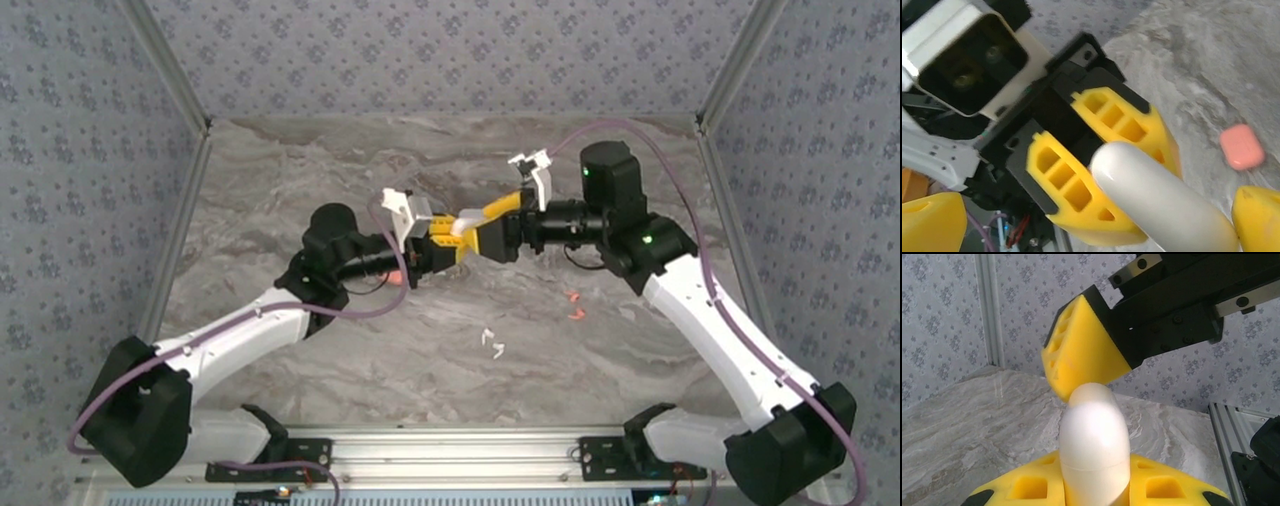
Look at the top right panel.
How wide does the pink case at <1243, 146> measure (cm)? Digits only.

4.5

What's the depth to the marbled tabletop at <1246, 23> (cm)? Digits only.

51.7

